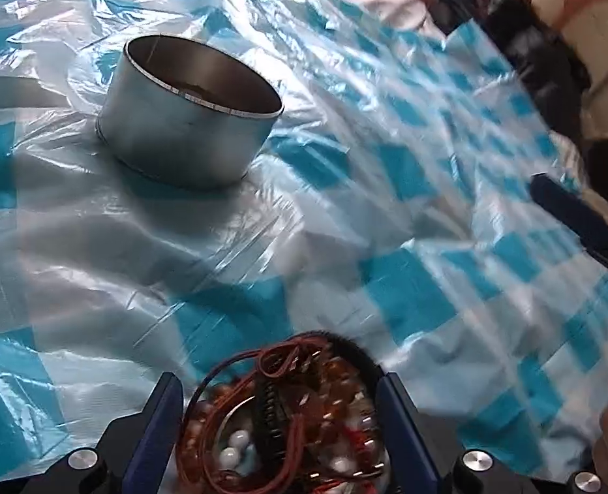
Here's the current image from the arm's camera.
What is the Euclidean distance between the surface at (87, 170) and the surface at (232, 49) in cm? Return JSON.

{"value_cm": 23}

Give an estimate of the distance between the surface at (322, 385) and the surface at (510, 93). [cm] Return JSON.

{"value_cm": 92}

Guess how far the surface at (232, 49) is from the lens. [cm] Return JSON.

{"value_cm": 34}

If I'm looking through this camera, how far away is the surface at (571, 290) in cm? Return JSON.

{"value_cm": 39}

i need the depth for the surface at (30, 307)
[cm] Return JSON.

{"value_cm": 12}

